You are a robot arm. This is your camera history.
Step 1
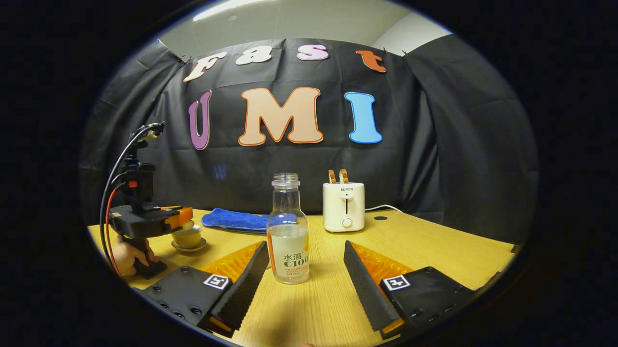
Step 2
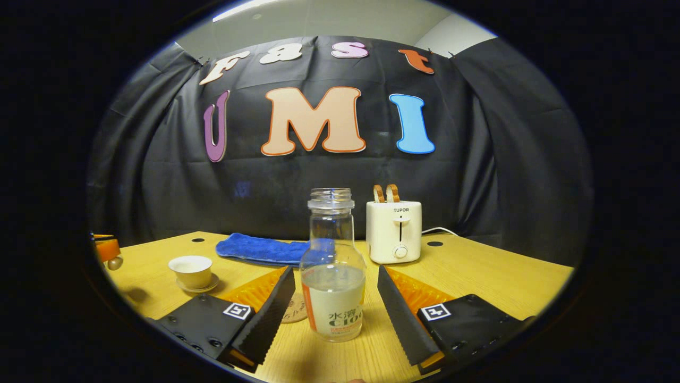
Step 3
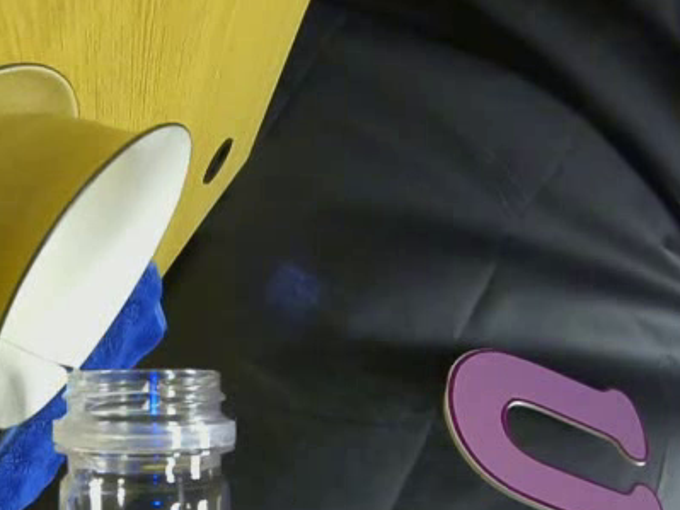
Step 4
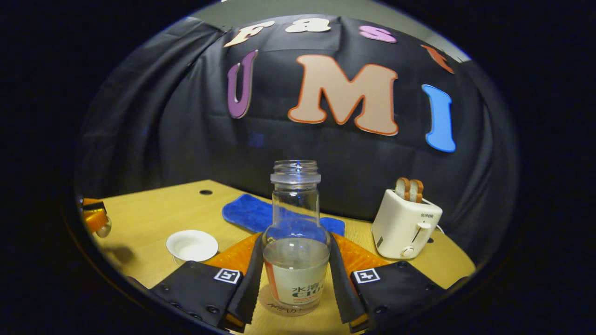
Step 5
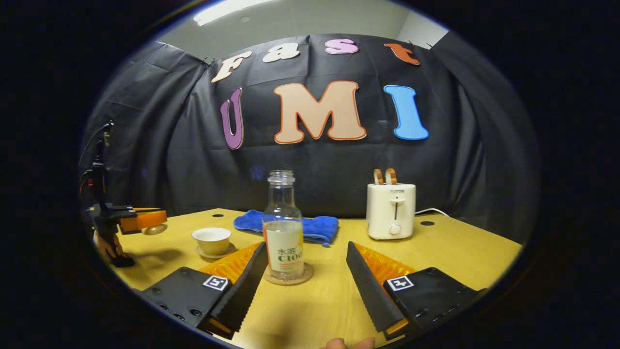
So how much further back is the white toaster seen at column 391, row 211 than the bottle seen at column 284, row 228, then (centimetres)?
Approximately 14.3 cm.
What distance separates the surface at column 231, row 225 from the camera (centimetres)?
Approximately 50.9 cm.
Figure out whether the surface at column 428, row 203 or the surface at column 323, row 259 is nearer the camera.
The surface at column 323, row 259.
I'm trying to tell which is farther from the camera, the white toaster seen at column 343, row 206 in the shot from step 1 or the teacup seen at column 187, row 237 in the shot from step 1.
The white toaster.
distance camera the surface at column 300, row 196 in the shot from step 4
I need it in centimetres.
Approximately 10.3 cm.
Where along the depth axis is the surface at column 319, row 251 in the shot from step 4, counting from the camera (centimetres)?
Approximately 10.0 cm.
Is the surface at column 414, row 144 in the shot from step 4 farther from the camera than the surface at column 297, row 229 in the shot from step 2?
No.
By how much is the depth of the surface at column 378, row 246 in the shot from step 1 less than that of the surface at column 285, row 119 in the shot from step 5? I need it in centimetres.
30.0 cm.
